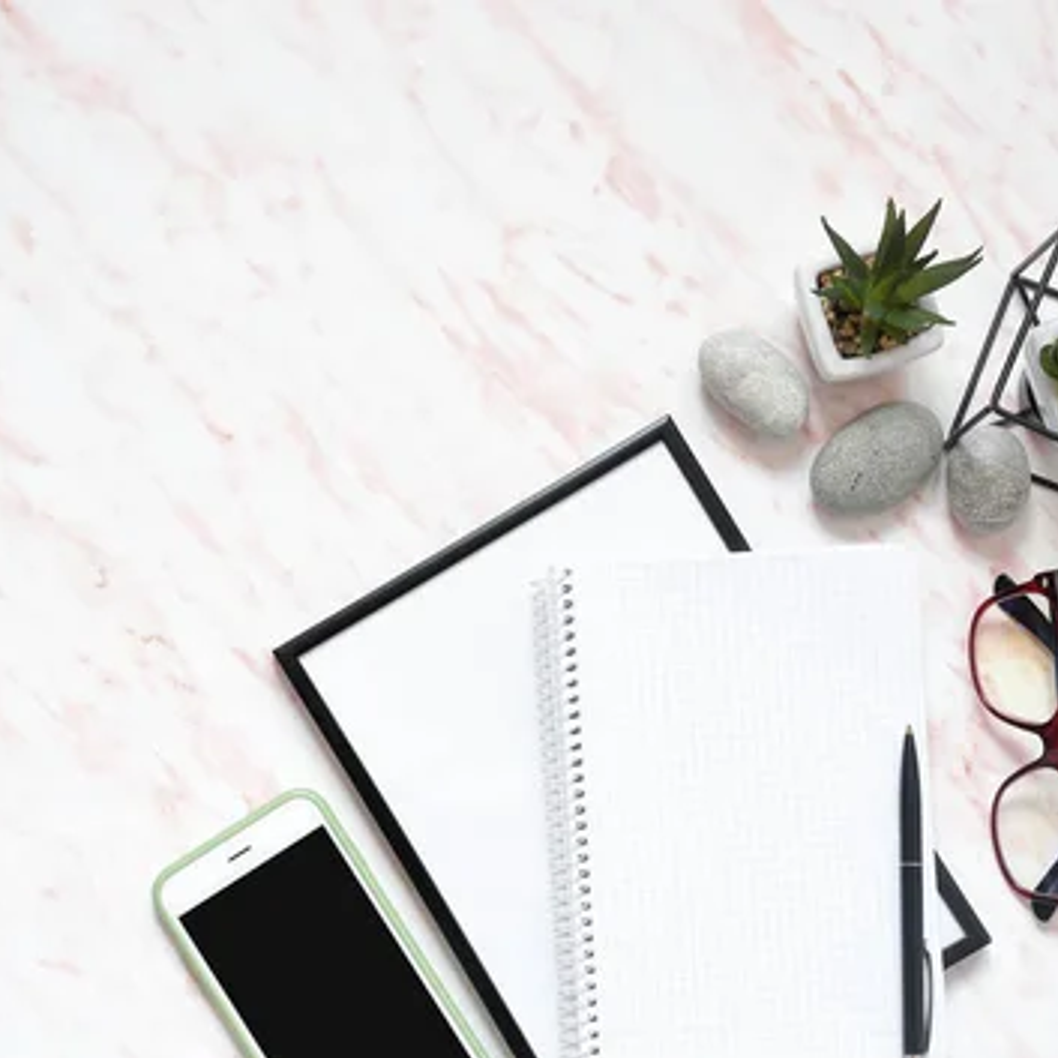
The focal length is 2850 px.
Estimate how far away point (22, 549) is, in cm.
115.4
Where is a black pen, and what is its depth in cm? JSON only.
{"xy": [912, 915], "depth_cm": 111.5}
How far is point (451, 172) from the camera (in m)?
1.165
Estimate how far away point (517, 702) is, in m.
1.146
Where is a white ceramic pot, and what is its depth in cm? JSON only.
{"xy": [831, 352], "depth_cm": 113.4}
